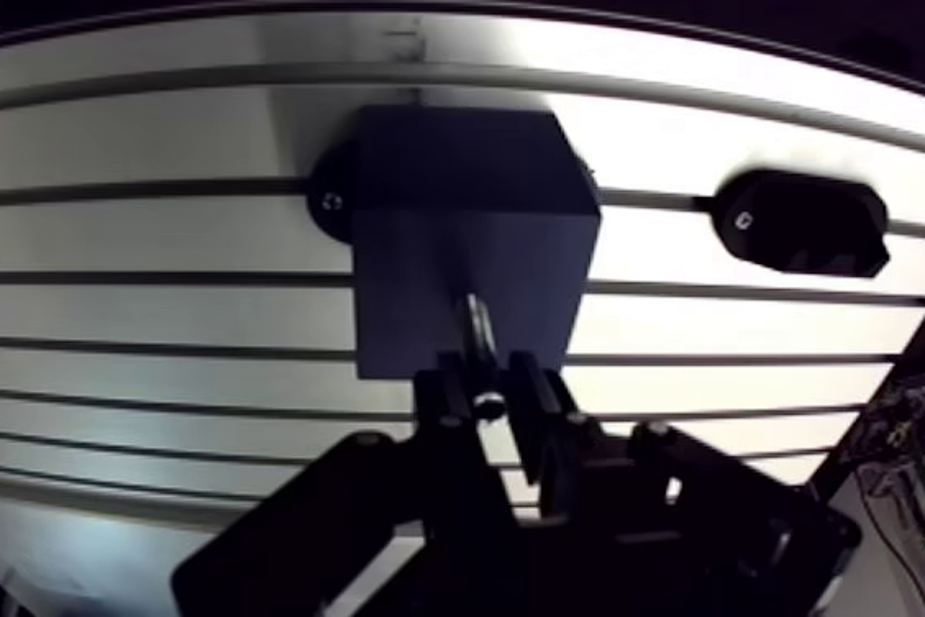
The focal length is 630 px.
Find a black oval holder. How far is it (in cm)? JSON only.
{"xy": [802, 222], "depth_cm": 21.9}
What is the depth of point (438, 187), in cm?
18.5
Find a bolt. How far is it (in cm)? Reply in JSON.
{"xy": [479, 348], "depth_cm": 18.1}
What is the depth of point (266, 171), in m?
0.249
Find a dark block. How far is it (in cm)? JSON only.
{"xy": [469, 179], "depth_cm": 18.8}
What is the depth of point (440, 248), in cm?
18.6
